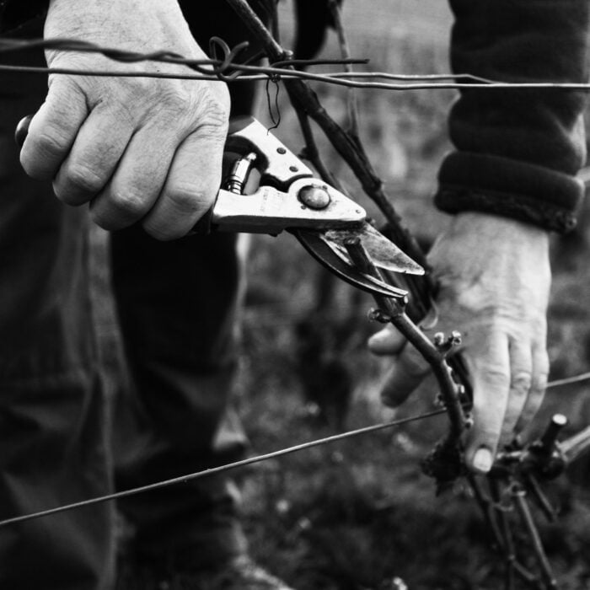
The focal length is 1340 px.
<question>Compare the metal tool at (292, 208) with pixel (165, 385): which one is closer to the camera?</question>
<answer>metal tool at (292, 208)</answer>
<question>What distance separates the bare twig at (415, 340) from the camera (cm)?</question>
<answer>72.6</answer>
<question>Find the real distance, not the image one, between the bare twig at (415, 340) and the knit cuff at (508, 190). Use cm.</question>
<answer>14.2</answer>
